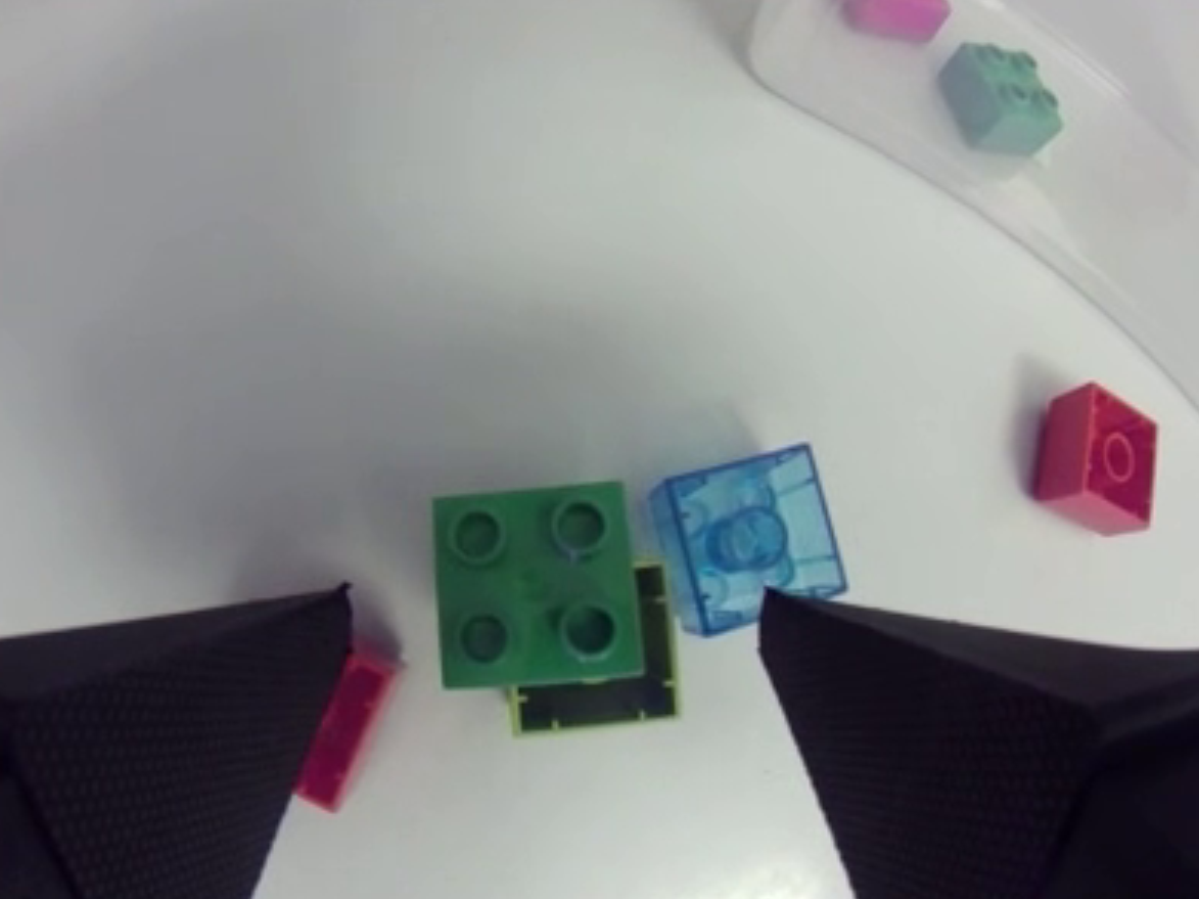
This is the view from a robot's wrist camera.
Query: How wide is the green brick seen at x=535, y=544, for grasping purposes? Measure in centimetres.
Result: 3.0
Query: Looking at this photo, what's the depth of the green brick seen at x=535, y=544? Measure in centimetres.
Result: 10.9
